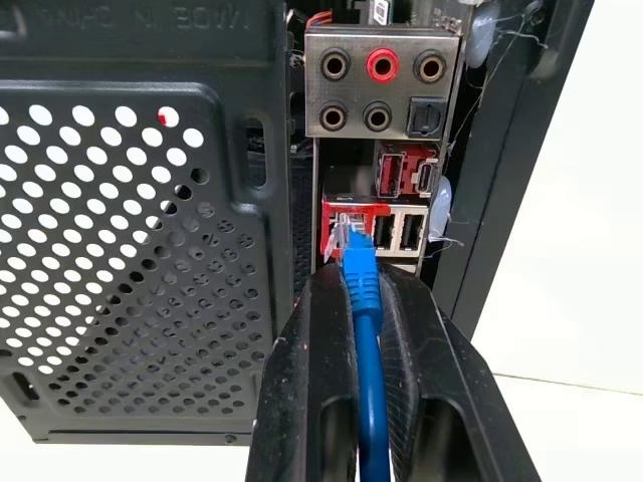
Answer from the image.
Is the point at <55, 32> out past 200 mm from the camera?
no
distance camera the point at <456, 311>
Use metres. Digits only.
0.144
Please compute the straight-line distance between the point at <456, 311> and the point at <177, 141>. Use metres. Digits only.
0.109
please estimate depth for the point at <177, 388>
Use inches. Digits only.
6.4
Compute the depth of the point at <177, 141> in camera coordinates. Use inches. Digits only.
4.2
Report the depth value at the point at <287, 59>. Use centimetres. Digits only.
9.8
